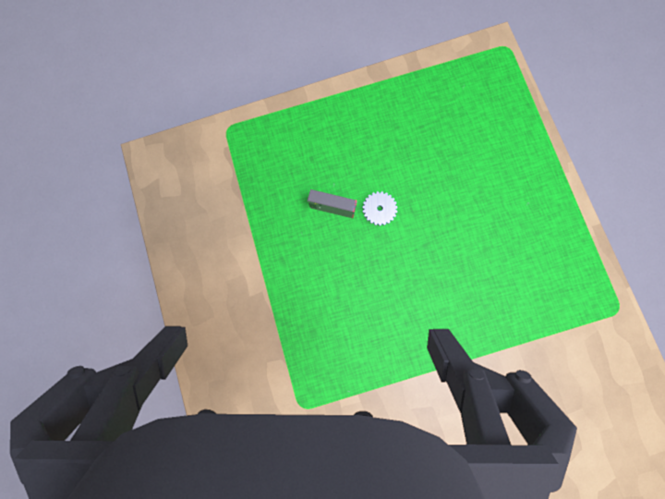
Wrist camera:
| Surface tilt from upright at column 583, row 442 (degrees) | 90 |
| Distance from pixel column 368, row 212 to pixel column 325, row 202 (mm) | 58 |
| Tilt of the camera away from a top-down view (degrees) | 9 |
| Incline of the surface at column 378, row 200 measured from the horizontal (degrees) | 1 |
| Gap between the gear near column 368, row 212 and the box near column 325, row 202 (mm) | 8 |
